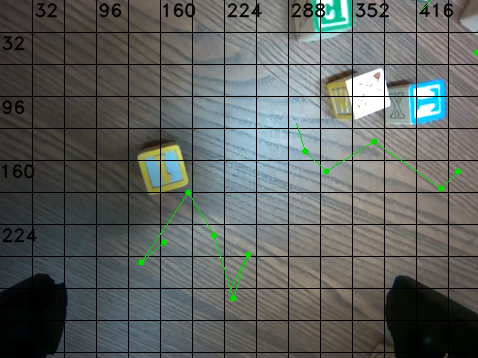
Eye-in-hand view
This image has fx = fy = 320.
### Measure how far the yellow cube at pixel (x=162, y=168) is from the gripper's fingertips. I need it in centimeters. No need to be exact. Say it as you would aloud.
fourteen centimetres

